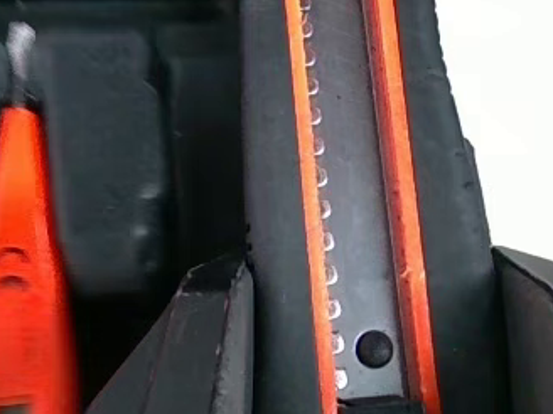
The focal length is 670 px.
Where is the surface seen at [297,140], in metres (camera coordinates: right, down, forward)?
(0.003, -0.010, 0.103)

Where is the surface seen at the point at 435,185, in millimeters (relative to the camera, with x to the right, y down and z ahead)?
(23, -3, 97)

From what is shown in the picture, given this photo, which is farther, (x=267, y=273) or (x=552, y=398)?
(x=267, y=273)

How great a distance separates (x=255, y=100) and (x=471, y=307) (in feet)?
0.16

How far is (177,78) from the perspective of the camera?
0.13 meters

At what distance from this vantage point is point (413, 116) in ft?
0.33

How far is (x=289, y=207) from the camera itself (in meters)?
0.10

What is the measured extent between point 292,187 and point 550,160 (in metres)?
0.08

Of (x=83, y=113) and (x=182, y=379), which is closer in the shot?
(x=182, y=379)

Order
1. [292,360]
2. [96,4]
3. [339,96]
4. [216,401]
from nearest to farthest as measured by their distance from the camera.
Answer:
[216,401] → [292,360] → [339,96] → [96,4]

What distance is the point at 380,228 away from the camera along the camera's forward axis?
0.10 m

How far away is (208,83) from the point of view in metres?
0.13

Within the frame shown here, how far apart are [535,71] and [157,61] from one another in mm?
91

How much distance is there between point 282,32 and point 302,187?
2.8 centimetres

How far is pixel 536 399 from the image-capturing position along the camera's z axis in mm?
76

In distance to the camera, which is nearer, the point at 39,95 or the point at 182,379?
the point at 182,379

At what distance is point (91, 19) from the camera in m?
0.14

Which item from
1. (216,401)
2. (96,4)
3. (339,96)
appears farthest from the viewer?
(96,4)

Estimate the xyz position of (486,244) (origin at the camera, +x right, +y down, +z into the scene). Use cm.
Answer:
(3.0, 0.5, 9.4)

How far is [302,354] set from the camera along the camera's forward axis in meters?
0.09

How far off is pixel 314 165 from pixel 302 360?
0.101 ft

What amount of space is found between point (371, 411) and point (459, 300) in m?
0.02

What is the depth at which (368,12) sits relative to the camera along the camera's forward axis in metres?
0.12
